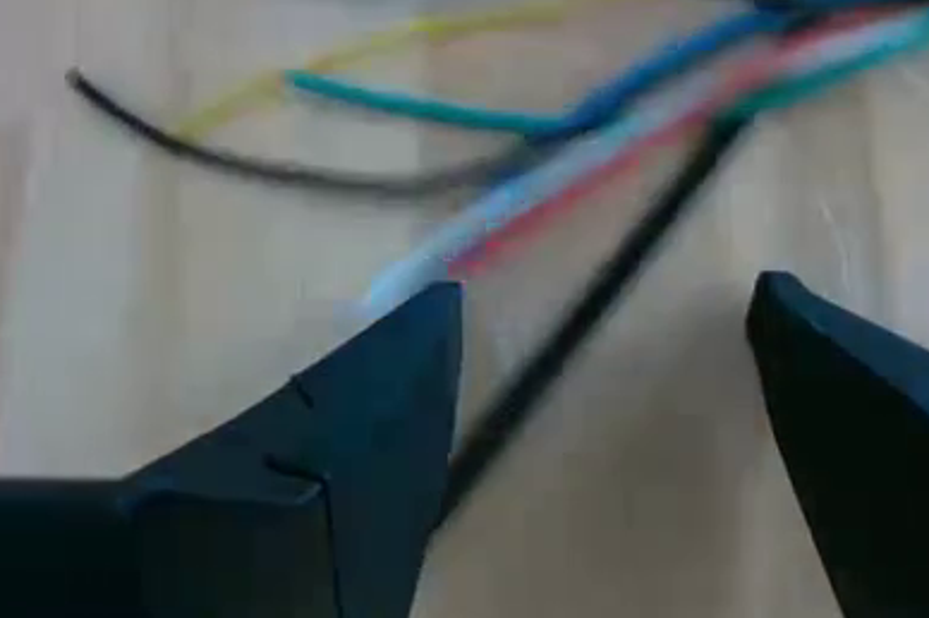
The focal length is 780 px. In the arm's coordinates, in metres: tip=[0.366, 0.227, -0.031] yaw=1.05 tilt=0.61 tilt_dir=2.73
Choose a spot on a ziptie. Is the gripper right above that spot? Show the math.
Ziptie: pixel (587, 326)
Where the gripper would land: (641, 328)
Gap right in the image ≈ -0.009 m
Gap up in the image ≈ 0.001 m
Image right, in the arm's axes = (cos(yaw), sin(yaw)) = (cos(1.05), sin(1.05)) = (0.498, 0.867)
Image up, in the arm's axes = (-sin(yaw), cos(yaw)) = (-0.867, 0.498)
Move = gap right × image right + gap up × image up = -0.009 × (0.498, 0.867) + 0.001 × (-0.867, 0.498) = (-0.005, -0.007) m
New position = tip + move = (0.366, 0.227) + (-0.005, -0.007) = (0.361, 0.220) m
Length of the move = √((-0.005)² + (-0.007)²) = 0.009 m
Lined up (within 0.02 m)? 0.009 < 0.02, so yes
